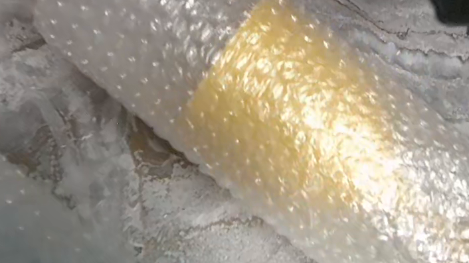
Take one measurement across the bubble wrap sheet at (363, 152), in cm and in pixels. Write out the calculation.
Real size ≈ 8.7 cm
Endpoints: (291, 239), (411, 95)
Apparent size = √((411 - 291)² + (239 - 95)²) = 187 px
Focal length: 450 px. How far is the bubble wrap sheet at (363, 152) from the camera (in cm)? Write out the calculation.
Depth = focal length × real size / apparent size = 450 × 8.7 / 187 = 20.9 cm
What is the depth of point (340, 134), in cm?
19.8
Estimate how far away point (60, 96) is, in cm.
24.3
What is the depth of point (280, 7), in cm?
21.0
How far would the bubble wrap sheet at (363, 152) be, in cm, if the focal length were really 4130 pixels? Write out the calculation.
Depth = focal length × real size / apparent size = 4130 × 8.7 / 187 = 192.1 cm
